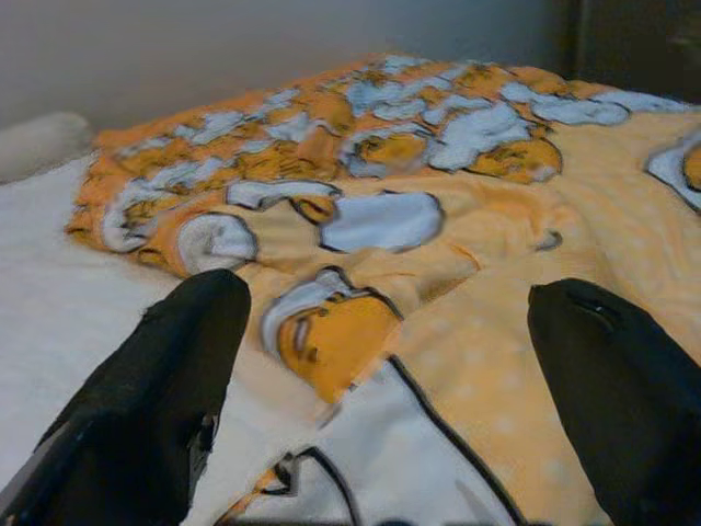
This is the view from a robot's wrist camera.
[INFO] the spot at pixel (678, 125) distance from viewpoint (cm): 53.8
[INFO] depth to the spot at pixel (416, 496) (cm): 24.7
[INFO] camera range to the spot at pixel (631, 466) (cm): 7.2
[INFO] measured depth of the spot at pixel (222, 392) (cm): 8.8
[INFO] distance between the spot at pixel (222, 392) and the spot at pixel (678, 125) (cm): 64.5
[INFO] camera depth of the spot at pixel (94, 160) (cm): 100.7
[INFO] the spot at pixel (599, 294) distance to camera (cm): 8.4
